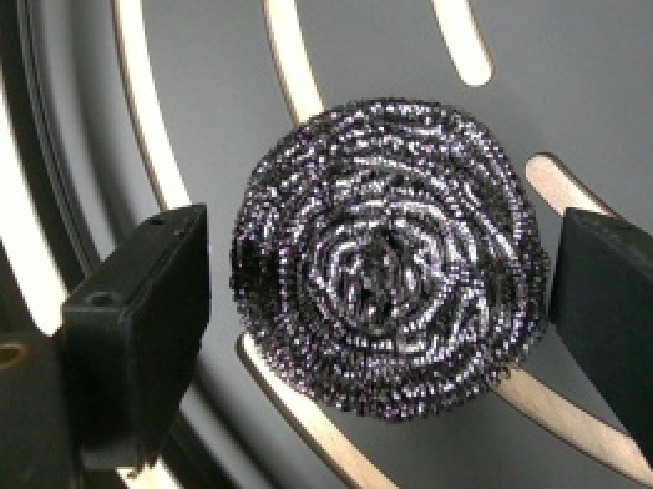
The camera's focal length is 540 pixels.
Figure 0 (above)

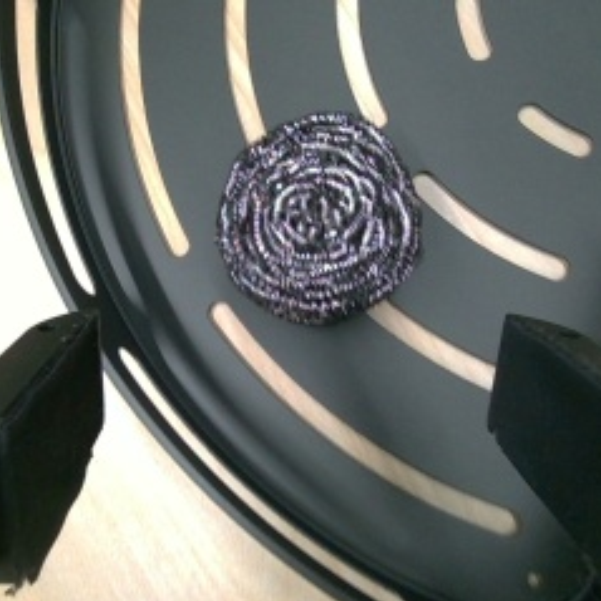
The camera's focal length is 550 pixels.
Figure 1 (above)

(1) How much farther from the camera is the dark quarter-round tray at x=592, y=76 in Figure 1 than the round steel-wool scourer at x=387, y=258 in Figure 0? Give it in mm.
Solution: 96 millimetres.
